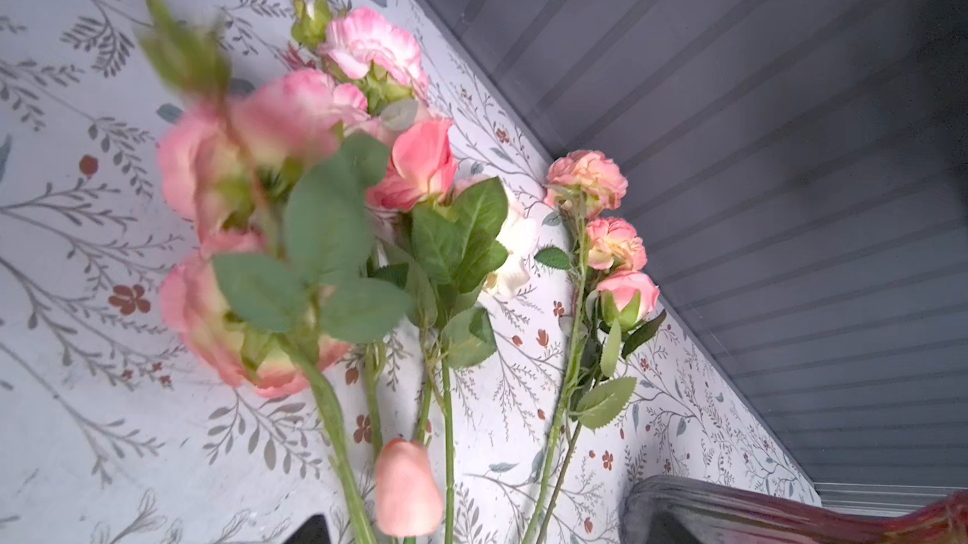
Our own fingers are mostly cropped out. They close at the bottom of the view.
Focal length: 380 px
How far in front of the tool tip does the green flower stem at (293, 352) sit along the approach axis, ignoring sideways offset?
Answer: Roughly 7.4 centimeters ahead of the tips.
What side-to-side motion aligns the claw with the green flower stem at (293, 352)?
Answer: 8.0 centimeters left, more or less.
